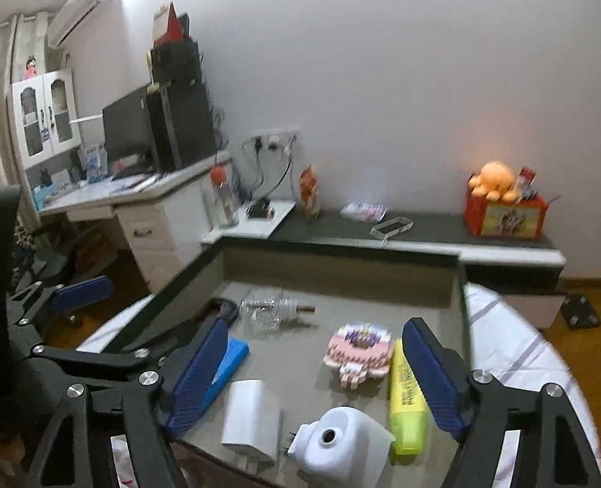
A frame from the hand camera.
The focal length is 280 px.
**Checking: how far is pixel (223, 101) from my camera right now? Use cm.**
Approx. 117.1 cm.

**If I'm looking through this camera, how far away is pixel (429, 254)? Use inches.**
Approx. 9.9 in.

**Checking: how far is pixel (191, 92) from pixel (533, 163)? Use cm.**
Approx. 150.5 cm.

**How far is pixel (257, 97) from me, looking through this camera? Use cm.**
Approx. 111.9 cm.

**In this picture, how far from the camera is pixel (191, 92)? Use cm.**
Approx. 101.6 cm.

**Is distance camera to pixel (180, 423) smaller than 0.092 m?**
Yes.

